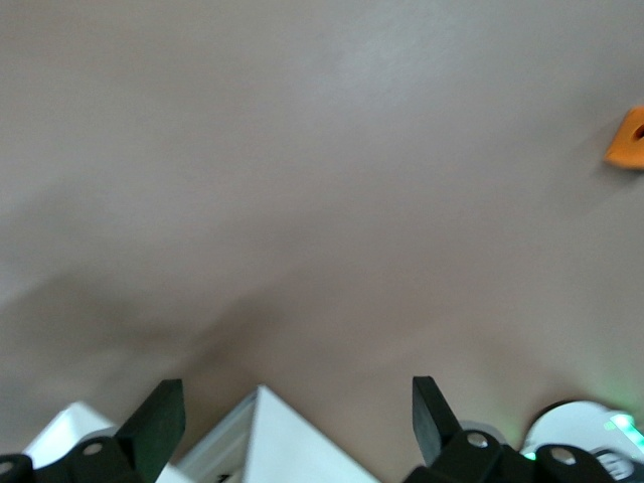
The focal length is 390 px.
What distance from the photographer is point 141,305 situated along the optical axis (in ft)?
1.811

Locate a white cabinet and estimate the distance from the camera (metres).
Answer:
(272, 443), 0.489 metres

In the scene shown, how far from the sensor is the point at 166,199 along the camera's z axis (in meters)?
0.518

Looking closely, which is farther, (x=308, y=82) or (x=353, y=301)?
(x=353, y=301)

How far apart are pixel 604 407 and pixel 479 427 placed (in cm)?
20.7

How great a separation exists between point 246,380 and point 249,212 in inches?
10.15

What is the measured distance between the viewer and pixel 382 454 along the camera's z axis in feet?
2.081

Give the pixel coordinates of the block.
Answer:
(630, 139)

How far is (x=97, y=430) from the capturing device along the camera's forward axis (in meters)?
0.367

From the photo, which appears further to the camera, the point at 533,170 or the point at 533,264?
the point at 533,264

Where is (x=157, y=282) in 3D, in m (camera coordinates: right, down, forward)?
(-0.234, 0.055, 0.545)

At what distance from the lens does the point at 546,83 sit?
50.2 cm

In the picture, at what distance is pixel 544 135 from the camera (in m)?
0.519

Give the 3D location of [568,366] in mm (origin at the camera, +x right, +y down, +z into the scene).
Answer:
(385, 196, 610)

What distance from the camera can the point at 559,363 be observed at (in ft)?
1.996

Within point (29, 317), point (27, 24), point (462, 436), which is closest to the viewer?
point (462, 436)

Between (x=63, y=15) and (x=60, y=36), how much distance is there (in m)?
0.024

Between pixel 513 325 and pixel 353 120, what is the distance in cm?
38.7

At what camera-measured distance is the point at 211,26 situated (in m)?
0.469
